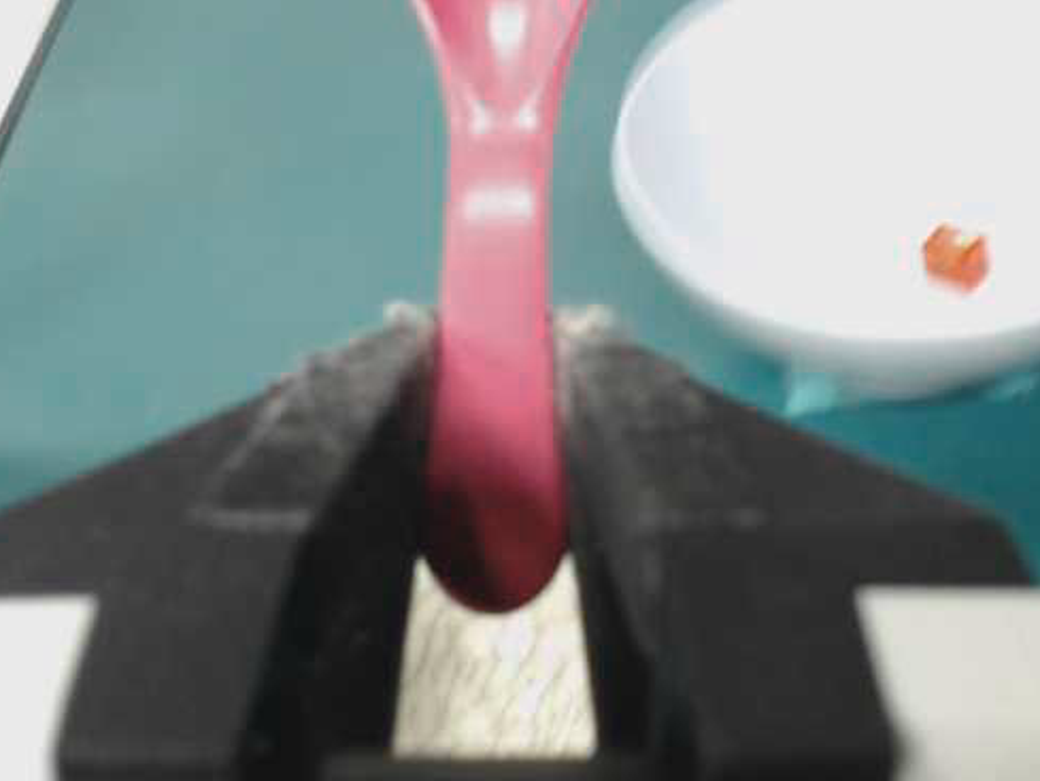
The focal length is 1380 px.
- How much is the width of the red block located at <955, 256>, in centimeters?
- about 1.8 cm
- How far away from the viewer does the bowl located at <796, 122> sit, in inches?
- about 16.8 in
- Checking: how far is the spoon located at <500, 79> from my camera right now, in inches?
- about 6.9 in
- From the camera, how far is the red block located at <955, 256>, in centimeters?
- about 38.3 cm
